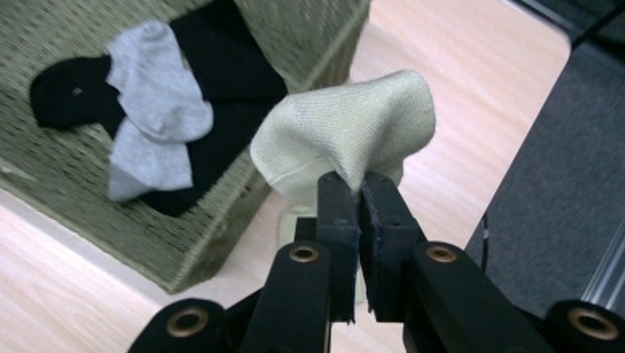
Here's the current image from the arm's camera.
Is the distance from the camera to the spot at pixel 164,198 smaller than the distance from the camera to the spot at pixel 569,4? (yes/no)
Yes
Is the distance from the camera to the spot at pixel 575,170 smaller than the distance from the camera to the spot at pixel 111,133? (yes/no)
No
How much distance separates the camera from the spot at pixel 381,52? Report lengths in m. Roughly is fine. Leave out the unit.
0.39
